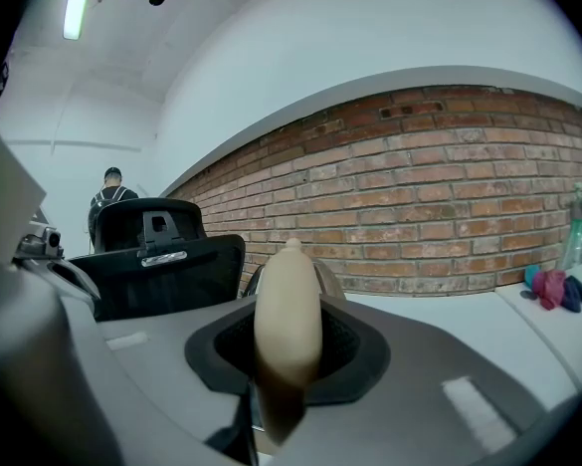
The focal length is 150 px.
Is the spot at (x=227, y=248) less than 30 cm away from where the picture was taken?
no
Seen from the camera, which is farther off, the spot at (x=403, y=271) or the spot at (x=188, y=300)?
spot at (x=403, y=271)
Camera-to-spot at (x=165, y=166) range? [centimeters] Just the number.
119
